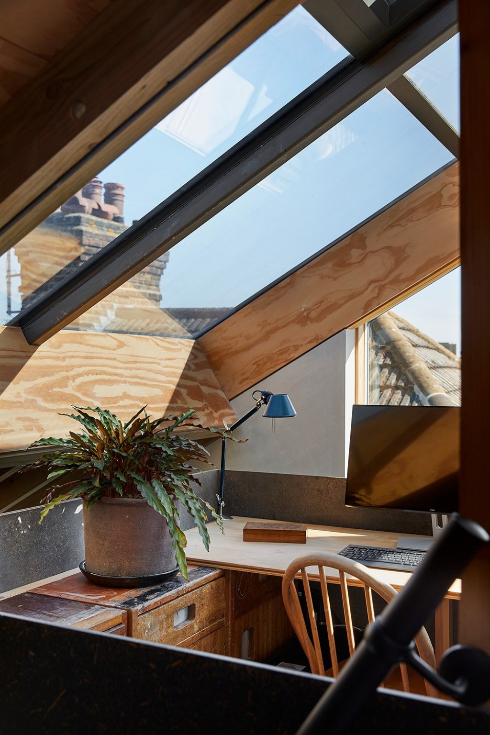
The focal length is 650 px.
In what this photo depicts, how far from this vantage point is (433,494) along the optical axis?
2275 millimetres

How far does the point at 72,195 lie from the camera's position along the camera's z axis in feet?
4.76

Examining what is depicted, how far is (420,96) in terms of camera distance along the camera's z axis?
222 centimetres

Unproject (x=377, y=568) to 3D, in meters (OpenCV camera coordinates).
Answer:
(0.41, 0.63, 2.04)

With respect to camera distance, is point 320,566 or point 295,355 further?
point 295,355

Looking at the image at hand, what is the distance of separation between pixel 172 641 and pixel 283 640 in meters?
0.86

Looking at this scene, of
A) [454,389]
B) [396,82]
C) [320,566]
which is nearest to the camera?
[320,566]

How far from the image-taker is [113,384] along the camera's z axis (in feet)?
7.95

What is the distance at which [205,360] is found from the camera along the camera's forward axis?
118 inches

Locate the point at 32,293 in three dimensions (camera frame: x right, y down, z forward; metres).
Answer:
(-0.68, -0.24, 2.07)

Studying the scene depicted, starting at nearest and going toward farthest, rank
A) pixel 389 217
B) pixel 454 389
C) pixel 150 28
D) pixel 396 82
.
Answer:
pixel 150 28 < pixel 396 82 < pixel 389 217 < pixel 454 389

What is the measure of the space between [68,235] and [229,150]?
1.94 ft

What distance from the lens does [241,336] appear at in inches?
114

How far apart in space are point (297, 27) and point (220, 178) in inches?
20.4

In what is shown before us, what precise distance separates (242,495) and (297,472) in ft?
2.61

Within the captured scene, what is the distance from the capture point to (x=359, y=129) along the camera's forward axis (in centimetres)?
227

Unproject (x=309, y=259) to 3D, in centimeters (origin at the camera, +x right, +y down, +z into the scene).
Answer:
(27, -45, 271)

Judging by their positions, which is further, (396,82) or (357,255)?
(357,255)

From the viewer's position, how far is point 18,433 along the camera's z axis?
2043 mm

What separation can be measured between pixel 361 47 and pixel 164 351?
136 centimetres

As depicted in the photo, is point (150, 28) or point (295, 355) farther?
point (295, 355)

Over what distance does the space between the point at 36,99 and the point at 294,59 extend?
98cm

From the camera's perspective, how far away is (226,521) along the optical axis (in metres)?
2.74
